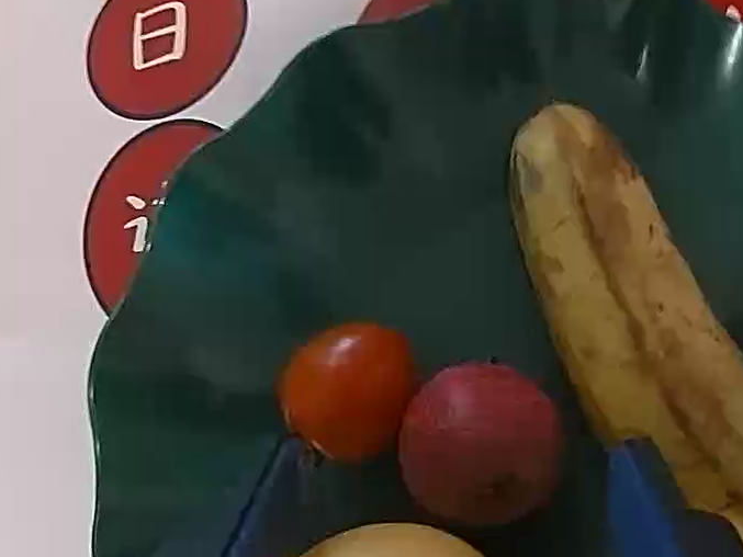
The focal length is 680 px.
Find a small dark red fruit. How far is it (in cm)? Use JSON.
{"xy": [482, 438], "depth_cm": 12.4}
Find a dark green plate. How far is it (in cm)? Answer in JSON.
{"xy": [353, 195], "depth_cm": 15.7}
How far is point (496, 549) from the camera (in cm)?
14.5
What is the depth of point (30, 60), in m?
0.187
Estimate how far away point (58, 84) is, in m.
0.184
